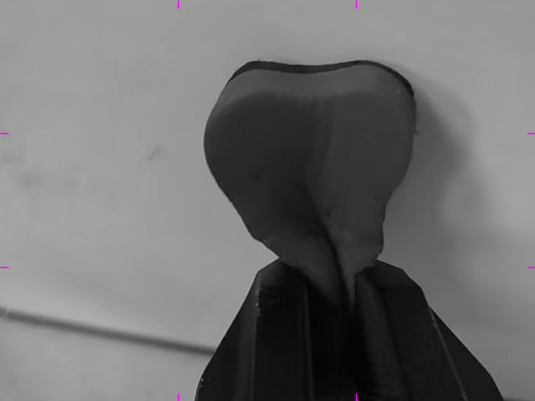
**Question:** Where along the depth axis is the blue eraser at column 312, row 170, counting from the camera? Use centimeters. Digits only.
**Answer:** 8.1

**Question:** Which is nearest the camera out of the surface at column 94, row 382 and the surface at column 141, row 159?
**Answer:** surface at column 141, row 159

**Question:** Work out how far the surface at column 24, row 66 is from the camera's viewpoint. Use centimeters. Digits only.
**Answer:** 9.8

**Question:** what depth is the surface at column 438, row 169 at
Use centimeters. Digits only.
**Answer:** 9.6

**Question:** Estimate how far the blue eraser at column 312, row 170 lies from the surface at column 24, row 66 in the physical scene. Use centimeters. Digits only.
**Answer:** 6.3

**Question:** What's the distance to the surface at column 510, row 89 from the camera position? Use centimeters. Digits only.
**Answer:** 8.2

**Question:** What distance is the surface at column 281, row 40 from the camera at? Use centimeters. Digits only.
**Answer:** 8.5

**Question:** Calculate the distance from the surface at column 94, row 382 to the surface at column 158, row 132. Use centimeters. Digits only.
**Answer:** 11.7

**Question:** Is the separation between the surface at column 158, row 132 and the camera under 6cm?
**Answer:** no

